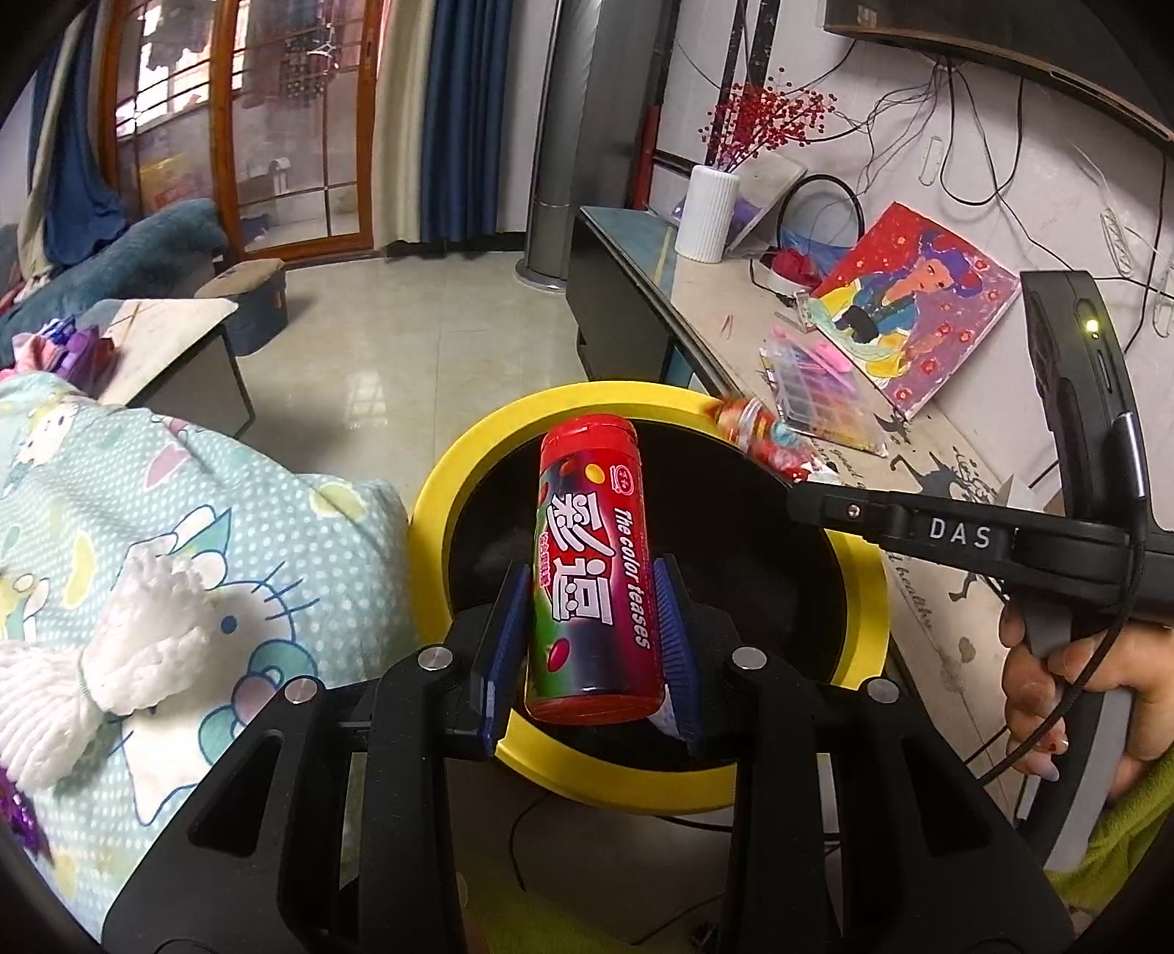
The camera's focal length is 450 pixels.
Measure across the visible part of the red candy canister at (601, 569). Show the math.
Actual size ≈ 2.9 cm
Edge pixels: (534, 569), (650, 569)
Size in the image = 650 − 534 = 116 px
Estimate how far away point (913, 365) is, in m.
0.504
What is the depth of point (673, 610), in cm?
9.5
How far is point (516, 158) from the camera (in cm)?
155.2
